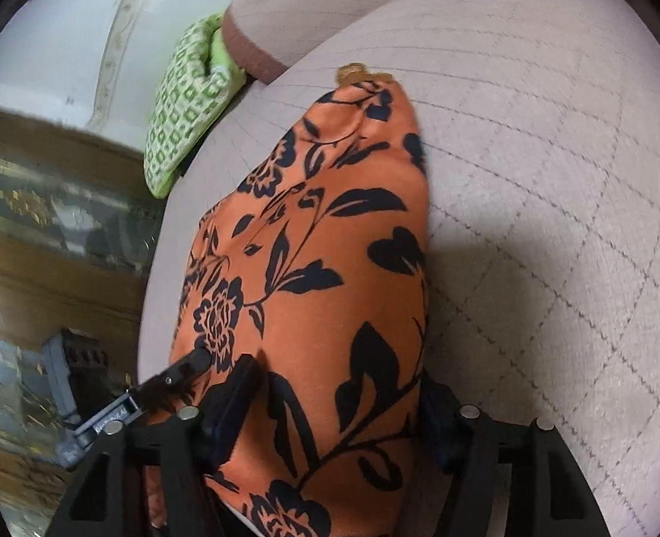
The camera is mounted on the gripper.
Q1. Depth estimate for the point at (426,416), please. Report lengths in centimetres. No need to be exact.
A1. 8 cm

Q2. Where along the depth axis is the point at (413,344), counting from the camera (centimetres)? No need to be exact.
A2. 9 cm

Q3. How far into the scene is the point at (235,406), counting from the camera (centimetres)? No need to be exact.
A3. 8 cm

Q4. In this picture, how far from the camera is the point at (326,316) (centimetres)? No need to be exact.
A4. 9 cm

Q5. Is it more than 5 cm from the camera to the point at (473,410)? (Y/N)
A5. Y

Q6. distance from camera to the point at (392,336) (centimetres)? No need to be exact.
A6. 9 cm

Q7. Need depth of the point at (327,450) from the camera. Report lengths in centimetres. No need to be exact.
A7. 8 cm

